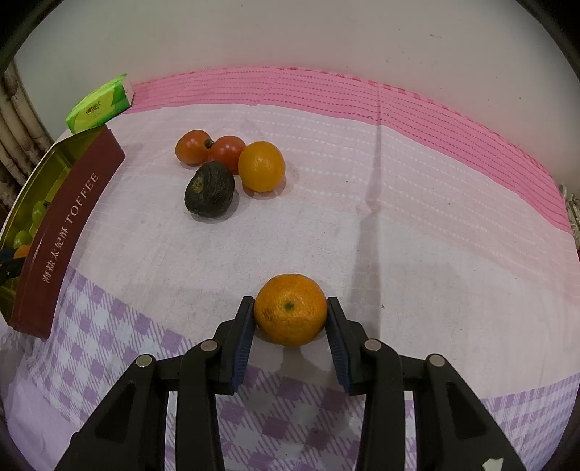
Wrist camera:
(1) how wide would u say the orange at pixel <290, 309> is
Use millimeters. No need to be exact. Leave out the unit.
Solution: 36
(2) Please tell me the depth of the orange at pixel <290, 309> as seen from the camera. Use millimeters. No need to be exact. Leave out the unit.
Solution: 101
